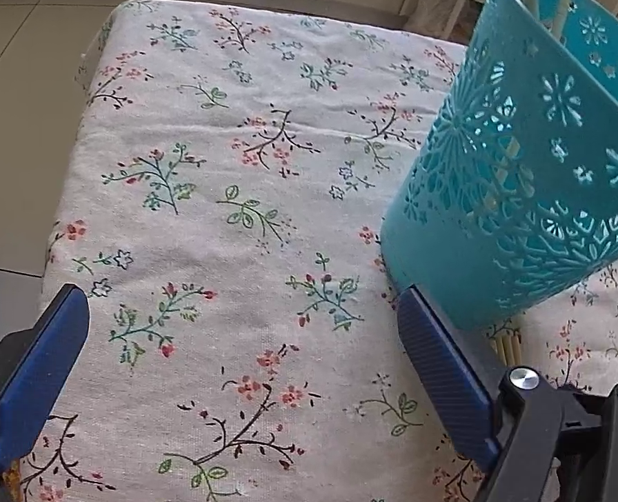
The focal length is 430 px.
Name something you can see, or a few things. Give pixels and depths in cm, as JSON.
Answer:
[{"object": "floral tablecloth", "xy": [244, 250], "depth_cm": 21.3}, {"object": "teal perforated basket", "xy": [547, 167], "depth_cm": 12.1}]

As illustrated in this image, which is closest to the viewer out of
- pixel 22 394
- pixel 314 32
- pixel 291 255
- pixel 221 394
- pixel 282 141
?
pixel 22 394

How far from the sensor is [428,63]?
0.345 metres

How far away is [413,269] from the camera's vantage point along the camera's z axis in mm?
211

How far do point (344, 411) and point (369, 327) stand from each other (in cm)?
4.6

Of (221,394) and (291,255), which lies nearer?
(221,394)

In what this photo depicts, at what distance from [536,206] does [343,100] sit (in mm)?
189

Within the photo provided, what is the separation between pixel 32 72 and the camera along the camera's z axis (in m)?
0.733

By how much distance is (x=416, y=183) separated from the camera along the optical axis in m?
0.198

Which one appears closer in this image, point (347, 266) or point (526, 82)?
point (526, 82)

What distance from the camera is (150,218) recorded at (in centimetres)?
20.5

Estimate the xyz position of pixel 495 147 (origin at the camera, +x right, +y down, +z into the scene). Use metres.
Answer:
(0.067, -0.033, 0.138)

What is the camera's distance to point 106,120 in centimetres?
22.1

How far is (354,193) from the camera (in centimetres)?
25.3

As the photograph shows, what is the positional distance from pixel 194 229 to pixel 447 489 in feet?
0.617

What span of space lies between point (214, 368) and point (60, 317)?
99 millimetres

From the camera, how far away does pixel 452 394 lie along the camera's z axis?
9.0 centimetres

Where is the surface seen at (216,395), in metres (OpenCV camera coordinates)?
(-0.038, 0.065, 0.177)
